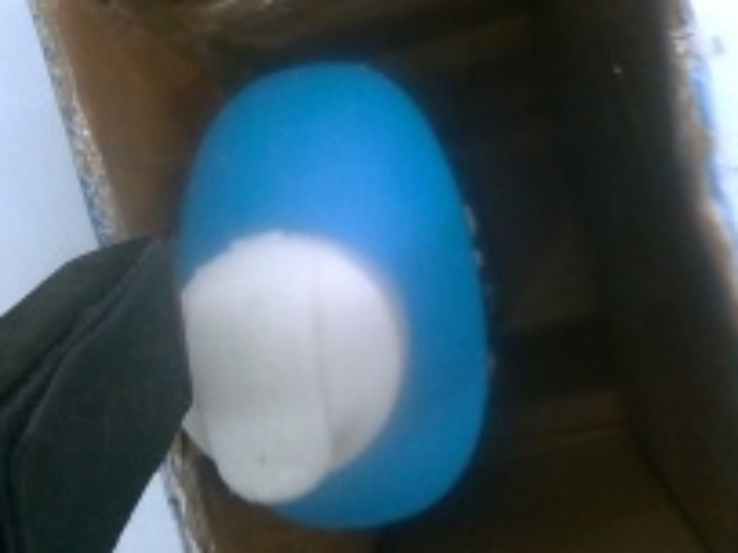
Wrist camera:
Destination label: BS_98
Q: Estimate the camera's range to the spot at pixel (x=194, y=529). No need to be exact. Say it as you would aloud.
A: One hundred thirty-nine millimetres
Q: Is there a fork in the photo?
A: No, there is no fork in view.
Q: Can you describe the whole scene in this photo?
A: A blue, rounded bottle-like object with a white flip-top style lid is seen close up, inside or just above an open cardboard box. A dark gripper finger reaches in from the left beside it. The picture is blurry, and the inside of the box is mostly in shadow.
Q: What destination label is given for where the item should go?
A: It is BS_98.
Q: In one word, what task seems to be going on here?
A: Picking
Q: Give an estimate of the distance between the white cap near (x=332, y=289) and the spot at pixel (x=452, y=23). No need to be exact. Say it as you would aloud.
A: One hundred seventy-four millimetres
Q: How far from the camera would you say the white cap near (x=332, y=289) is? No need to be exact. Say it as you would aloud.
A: One hundred thirteen millimetres
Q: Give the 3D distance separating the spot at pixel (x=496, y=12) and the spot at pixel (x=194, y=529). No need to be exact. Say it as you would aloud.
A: One hundred ninety-three millimetres
